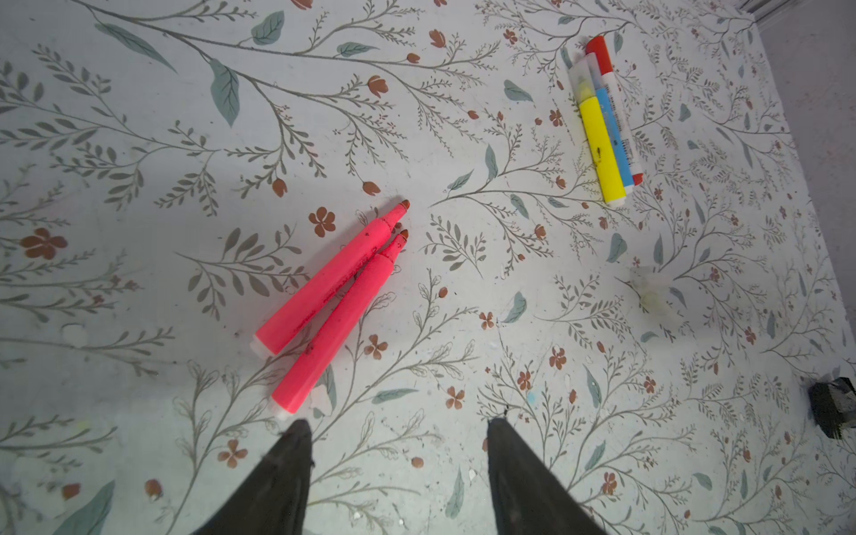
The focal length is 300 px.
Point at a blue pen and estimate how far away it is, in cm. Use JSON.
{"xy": [602, 93], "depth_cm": 28.8}
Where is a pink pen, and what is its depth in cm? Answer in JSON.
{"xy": [295, 387], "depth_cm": 15.5}
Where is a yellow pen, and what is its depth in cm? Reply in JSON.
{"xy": [578, 73], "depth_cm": 29.3}
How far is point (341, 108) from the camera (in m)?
0.20
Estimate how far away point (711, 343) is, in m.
0.30
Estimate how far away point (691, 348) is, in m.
0.29
